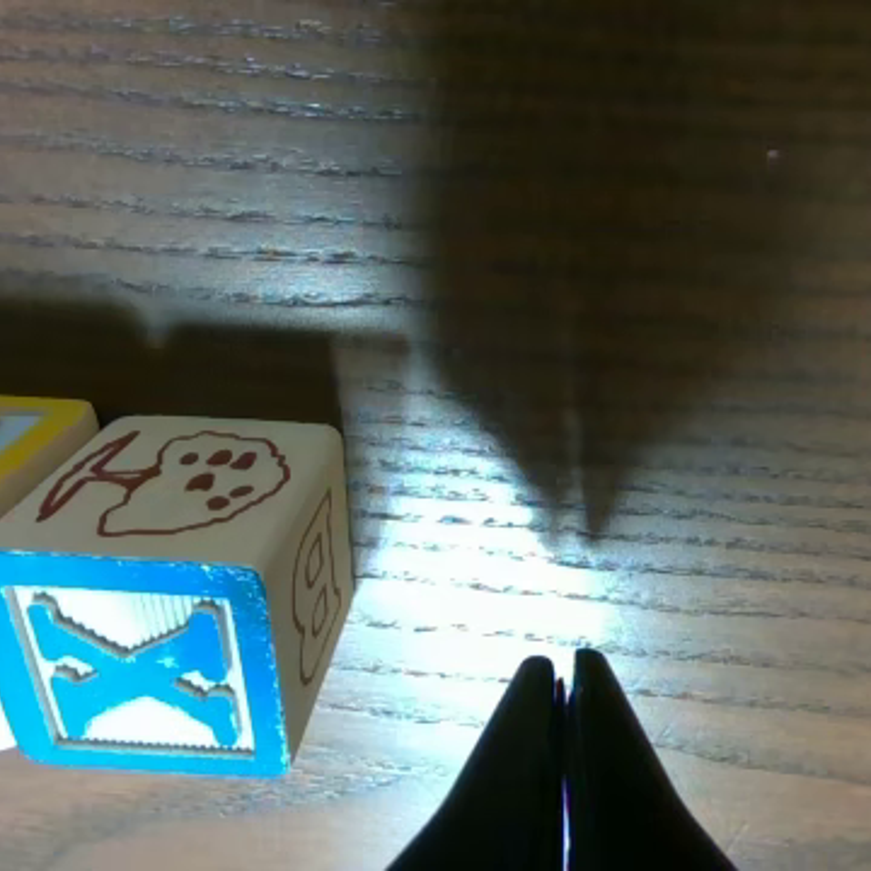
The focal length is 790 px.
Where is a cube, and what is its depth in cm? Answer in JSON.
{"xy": [160, 577], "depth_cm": 7.6}
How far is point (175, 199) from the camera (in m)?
0.088
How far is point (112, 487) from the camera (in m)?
0.086
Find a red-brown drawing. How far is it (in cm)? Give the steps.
Position in the image: (214, 473)
Endpoints: (54, 483), (284, 483)
Apparent span = 284 - 54 = 230 px
True span: about 2.5 cm
Depth = focal length * true span / apparent span = 790 * 2.5 / 230 = 8.6 cm
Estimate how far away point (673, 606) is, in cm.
11.2
